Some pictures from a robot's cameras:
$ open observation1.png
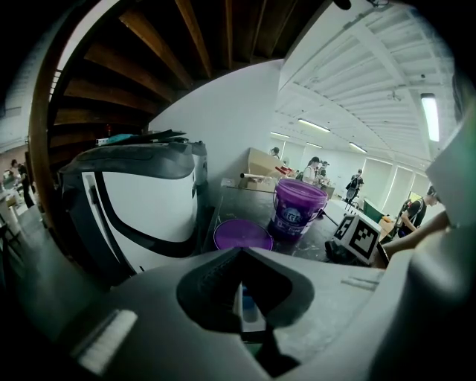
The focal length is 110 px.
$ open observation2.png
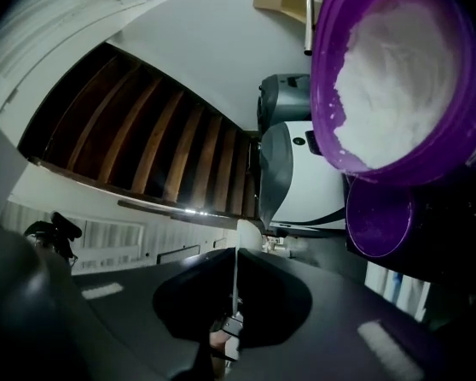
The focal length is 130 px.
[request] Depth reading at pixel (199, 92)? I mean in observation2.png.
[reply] Measured from the camera, pixel (199, 92) is 1207 mm away.
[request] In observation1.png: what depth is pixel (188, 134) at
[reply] The distance between the camera and pixel (188, 134) comes out to 1338 mm.
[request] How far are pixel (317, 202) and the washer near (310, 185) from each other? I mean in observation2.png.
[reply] As the crow flies, pixel (317, 202) to the washer near (310, 185) is 87 mm.
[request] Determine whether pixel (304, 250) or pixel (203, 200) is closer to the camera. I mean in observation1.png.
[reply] From the camera's viewpoint, the closer of pixel (304, 250) and pixel (203, 200) is pixel (304, 250).
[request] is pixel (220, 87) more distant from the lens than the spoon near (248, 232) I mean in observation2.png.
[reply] yes
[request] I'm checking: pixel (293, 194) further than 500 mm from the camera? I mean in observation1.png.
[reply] no
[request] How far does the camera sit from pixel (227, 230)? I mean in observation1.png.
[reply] The camera is separated from pixel (227, 230) by 320 mm.
